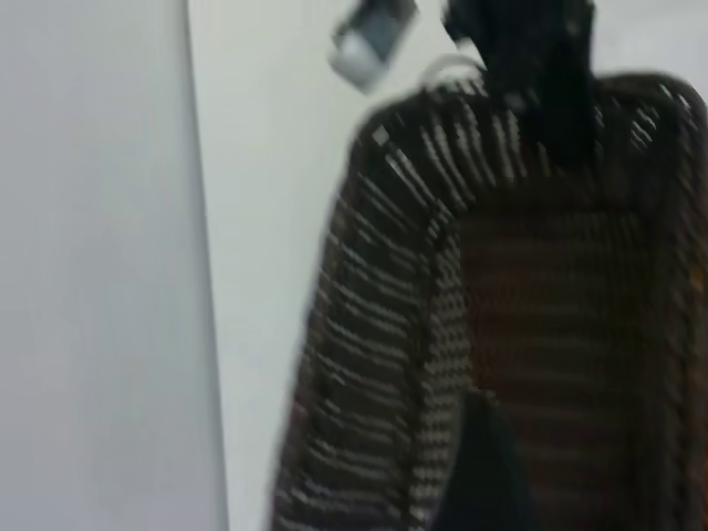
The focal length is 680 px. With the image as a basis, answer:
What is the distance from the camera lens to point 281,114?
25.94 inches

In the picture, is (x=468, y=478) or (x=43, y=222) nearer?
(x=468, y=478)

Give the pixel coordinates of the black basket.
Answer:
(532, 310)

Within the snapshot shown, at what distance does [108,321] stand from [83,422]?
3.48 inches

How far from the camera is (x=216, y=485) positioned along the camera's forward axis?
27.06 inches

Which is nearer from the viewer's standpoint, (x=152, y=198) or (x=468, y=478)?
(x=468, y=478)

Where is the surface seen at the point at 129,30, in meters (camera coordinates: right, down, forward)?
(-0.217, -0.229, 0.642)

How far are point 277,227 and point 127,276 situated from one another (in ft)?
0.47

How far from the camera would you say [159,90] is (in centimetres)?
66.5

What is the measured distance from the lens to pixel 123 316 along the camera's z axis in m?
0.62

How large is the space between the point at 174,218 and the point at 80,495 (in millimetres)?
263

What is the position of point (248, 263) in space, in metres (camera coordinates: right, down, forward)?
(-0.109, -0.009, 0.654)

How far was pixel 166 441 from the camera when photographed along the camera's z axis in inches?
25.44

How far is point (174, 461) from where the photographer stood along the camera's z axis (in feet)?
2.14

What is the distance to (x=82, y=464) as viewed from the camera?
58.1 centimetres

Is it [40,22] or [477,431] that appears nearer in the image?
[477,431]

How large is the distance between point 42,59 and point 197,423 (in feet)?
1.18

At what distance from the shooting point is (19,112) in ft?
1.83
